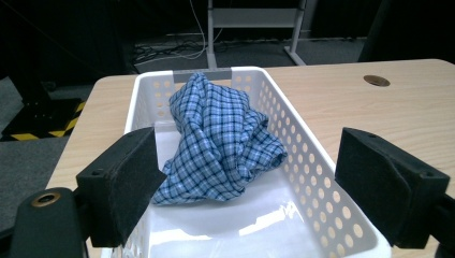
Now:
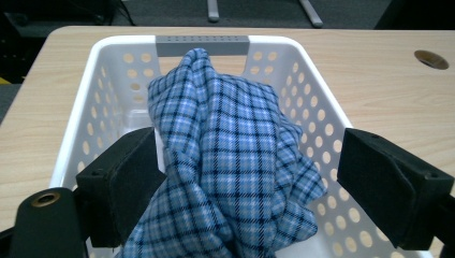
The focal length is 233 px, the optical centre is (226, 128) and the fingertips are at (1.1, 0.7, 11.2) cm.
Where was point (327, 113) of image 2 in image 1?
[285, 111]
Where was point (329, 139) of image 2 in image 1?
[288, 126]
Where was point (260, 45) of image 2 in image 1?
[239, 72]
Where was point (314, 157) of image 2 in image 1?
[280, 137]
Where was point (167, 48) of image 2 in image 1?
[180, 77]
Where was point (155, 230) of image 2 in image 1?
[183, 172]
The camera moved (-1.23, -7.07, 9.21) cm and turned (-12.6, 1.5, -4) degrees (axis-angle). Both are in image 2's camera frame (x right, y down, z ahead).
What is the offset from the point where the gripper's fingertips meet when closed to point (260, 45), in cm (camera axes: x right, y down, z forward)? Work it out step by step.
Match in image 1: (239, 72)
Lens distortion: small
Without the rotation = (239, 72) rotated by (12.6, -1.5, 4) degrees = (240, 15)
Disparity in y = 15 - 45 = -30 px
Pixels from centre = 15 - 128 = -113 px
Depth = (focal length * move down - pixels from centre * move ahead) / disparity = (233 * (-7.07) - (-113) * 9.21) / (-30) = (-1647.31 - (-1040.73)) / (-30) = -606.58 / (-30) = 20.2 cm
Right of the camera = (x - centre x) * depth / focal length = (260 - 226) * 20.2 / 233 = 2.9 cm
Down from the camera = (y - centre y) * depth / focal length = (45 - 128) * 20.2 / 233 = -7.2 cm
From the fingertips = (right, down, depth) - fingertips = (2.9, -7.2, 20.2) - (1.1, 0.7, 11.2) = (1.8, -7.9, 9.0) cm
Between the fingers? no
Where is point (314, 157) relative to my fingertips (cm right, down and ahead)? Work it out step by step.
Match in image 1: (280, 137)
Lens distortion: small
Without the rotation = (280, 137) rotated by (12.6, -1.5, 4) degrees = (275, 89)
Disparity in y = 89 - 157 = -68 px
Pixels from centre = 89 - 128 = -39 px
Depth = (focal length * move down - pixels from centre * move ahead) / disparity = (233 * (-7.07) - (-39) * 9.21) / (-68) = (-1647.31 - (-359.19)) / (-68) = -1288.12 / (-68) = 18.9 cm
Right of the camera = (x - centre x) * depth / focal length = (314 - 226) * 18.9 / 233 = 7.1 cm
Down from the camera = (y - centre y) * depth / focal length = (157 - 128) * 18.9 / 233 = 2.4 cm
From the fingertips = (right, down, depth) - fingertips = (7.1, 2.4, 18.9) - (1.1, 0.7, 11.2) = (6.0, 1.7, 7.7) cm
Between the fingers? no
